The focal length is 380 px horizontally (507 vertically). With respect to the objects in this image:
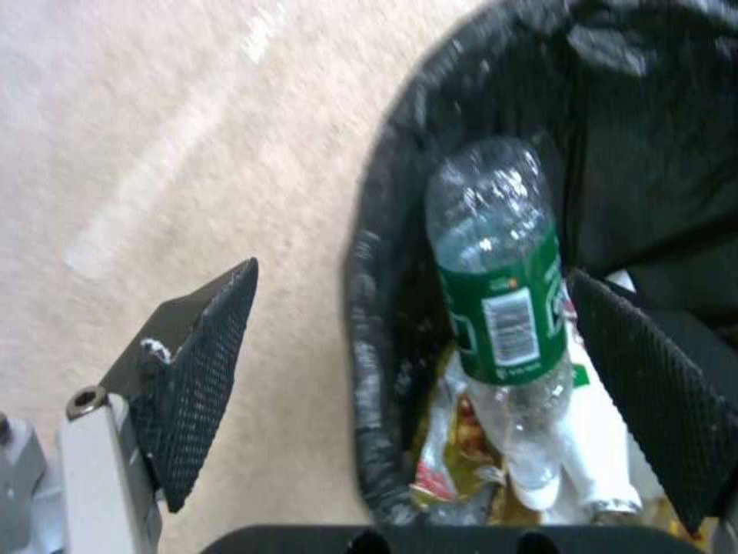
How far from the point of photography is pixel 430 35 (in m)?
0.489

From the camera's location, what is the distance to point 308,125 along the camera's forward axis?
44.0 cm

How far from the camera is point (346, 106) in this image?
450mm

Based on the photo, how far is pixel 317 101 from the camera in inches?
17.76

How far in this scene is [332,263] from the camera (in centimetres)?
40.3

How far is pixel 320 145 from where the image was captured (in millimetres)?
432

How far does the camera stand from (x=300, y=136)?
17.14 inches
